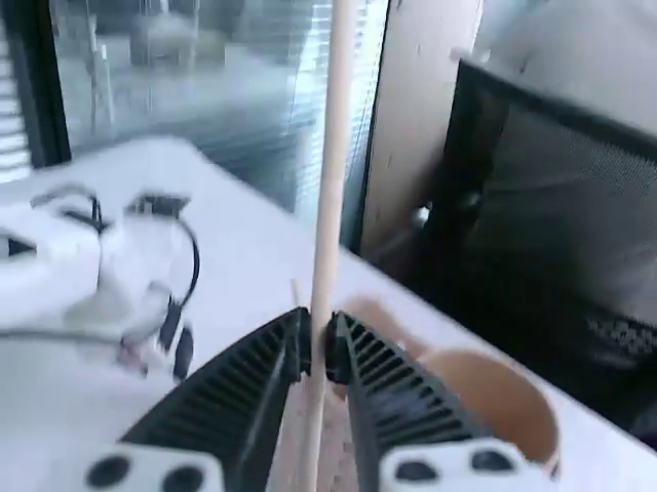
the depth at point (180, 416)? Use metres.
0.088 m

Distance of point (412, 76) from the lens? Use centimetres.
111.7 cm

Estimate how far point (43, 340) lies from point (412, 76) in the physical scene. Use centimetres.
96.7 cm

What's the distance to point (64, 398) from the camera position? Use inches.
14.7 in

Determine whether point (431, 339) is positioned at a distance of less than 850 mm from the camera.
yes

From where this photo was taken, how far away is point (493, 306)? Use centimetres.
82.6 cm

